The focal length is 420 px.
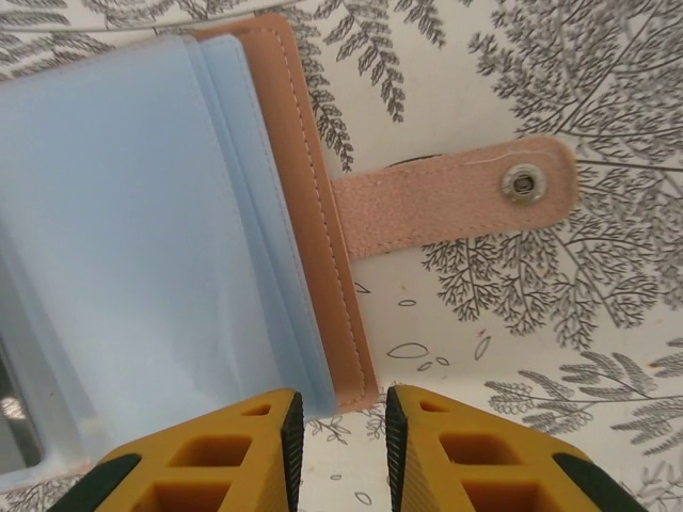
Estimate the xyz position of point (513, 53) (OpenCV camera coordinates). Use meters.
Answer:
(0.044, -0.051, 0.106)

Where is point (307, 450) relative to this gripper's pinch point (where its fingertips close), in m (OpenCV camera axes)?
(-0.011, 0.023, 0.029)

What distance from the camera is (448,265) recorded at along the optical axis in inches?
4.53

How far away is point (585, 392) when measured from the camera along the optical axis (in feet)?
0.403

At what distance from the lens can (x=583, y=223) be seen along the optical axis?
0.375 feet

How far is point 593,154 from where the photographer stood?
0.111 m

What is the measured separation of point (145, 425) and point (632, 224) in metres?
0.146

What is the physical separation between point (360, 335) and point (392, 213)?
0.034m

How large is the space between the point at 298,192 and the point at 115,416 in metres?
0.080

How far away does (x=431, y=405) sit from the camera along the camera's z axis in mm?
81

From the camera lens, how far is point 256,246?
0.363 ft

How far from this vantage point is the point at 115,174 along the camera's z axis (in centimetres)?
10.3

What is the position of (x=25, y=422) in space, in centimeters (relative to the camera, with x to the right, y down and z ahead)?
(-8.6, 4.6, 11.3)

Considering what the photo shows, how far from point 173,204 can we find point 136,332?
0.118 feet

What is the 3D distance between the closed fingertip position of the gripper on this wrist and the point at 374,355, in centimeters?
2.7

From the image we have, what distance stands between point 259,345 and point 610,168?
10.6 centimetres

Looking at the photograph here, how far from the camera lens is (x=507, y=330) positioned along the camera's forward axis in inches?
4.68

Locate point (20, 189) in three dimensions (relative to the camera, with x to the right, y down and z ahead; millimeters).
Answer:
(-80, -16, 103)

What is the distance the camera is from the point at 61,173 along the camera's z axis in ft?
0.337

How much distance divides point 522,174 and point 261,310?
7.9cm

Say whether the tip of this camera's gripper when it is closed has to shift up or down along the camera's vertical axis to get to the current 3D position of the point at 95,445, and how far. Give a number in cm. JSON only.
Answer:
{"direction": "down", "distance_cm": 1.9}

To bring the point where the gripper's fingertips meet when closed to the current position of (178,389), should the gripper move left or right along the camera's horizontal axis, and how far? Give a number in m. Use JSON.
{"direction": "left", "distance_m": 0.046}
